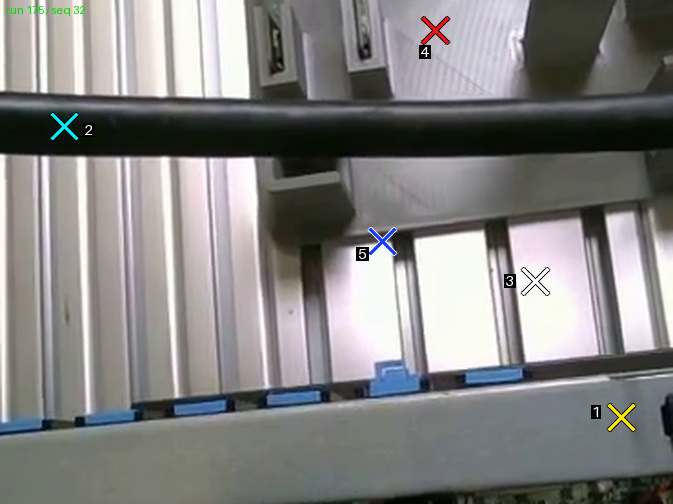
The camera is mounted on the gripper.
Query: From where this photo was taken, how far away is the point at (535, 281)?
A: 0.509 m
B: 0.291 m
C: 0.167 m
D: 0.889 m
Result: B: 0.291 m
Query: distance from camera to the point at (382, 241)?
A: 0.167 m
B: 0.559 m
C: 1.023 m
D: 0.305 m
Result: D: 0.305 m
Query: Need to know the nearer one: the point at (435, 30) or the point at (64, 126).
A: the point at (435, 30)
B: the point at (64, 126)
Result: B: the point at (64, 126)
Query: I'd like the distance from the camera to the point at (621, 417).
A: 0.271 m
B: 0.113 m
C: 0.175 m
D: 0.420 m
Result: B: 0.113 m
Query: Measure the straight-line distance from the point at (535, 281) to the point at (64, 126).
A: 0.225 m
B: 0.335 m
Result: A: 0.225 m
